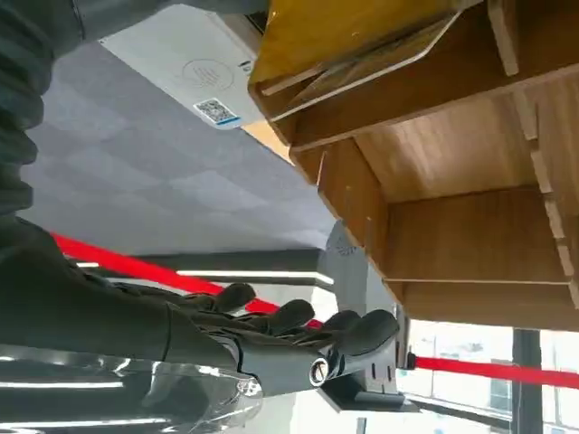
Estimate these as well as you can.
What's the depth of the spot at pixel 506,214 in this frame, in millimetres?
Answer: 204
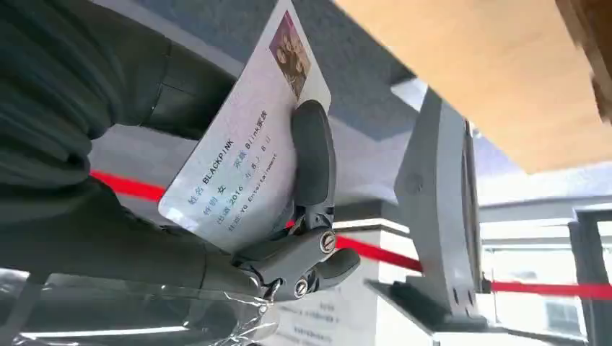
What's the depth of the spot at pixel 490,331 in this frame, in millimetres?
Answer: 1058
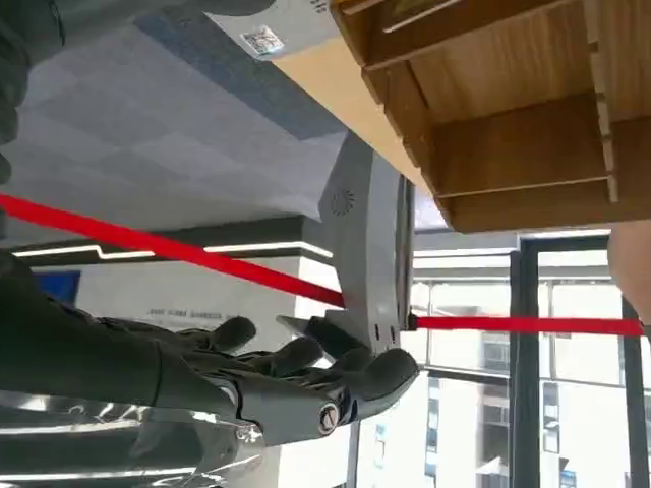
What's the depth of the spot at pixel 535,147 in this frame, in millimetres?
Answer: 264
